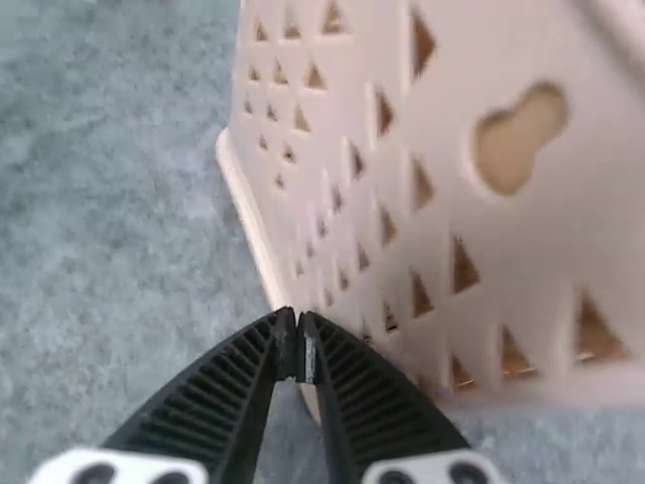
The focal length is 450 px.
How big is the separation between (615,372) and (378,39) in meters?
0.066

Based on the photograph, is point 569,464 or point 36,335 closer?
point 36,335

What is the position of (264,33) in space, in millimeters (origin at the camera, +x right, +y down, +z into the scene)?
(-19, -60, 131)

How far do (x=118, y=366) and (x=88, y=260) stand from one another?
4.2 cm

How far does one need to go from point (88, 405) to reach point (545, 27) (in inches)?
6.51

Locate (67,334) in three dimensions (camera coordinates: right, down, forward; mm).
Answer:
(-92, 32, 159)

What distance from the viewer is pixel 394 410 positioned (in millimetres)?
90

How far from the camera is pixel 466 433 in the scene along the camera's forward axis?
0.598 ft

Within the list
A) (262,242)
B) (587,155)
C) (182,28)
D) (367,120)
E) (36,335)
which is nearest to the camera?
(587,155)

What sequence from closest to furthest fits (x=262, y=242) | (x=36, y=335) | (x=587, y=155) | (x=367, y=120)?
1. (x=587, y=155)
2. (x=367, y=120)
3. (x=36, y=335)
4. (x=262, y=242)

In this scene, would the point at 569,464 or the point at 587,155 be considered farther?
the point at 569,464

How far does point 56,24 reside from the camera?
0.212m

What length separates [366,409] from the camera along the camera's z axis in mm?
90

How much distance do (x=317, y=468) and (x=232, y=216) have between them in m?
0.104

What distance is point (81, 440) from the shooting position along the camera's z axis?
0.484ft

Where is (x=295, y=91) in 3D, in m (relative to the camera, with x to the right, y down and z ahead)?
(-0.010, -0.041, 0.123)

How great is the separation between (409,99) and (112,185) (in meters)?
0.147

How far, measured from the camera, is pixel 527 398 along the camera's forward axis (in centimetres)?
7.8

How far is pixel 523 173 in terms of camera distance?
6.6cm

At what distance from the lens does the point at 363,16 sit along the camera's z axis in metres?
0.087

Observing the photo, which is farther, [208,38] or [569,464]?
[208,38]

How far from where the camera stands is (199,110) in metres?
0.214

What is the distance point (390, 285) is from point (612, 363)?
0.170 feet
